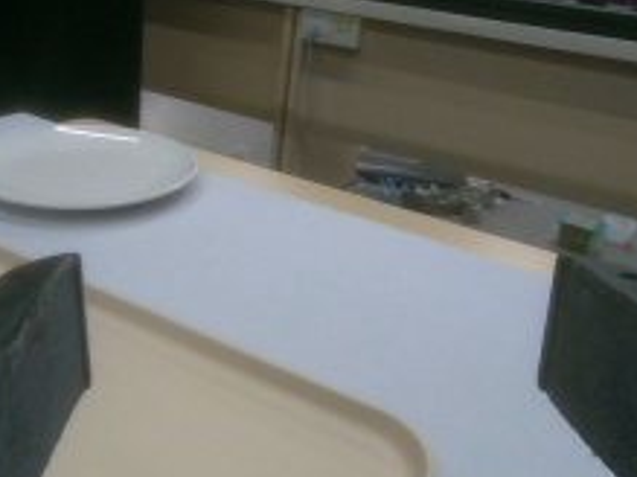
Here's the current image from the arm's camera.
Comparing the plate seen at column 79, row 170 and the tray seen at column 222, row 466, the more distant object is the plate.
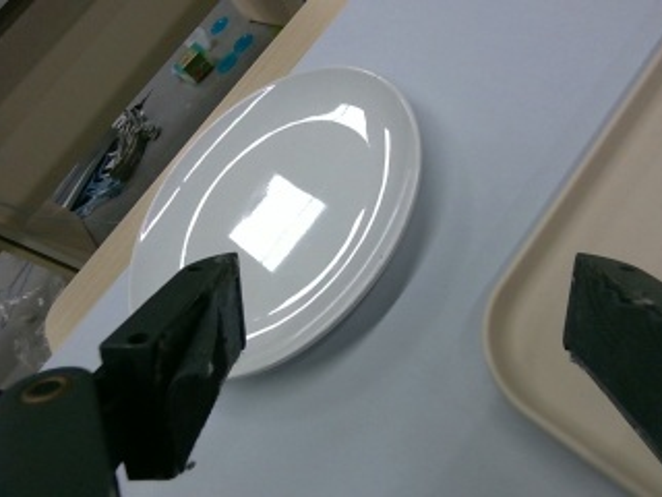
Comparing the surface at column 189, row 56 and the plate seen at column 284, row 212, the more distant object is the surface at column 189, row 56.
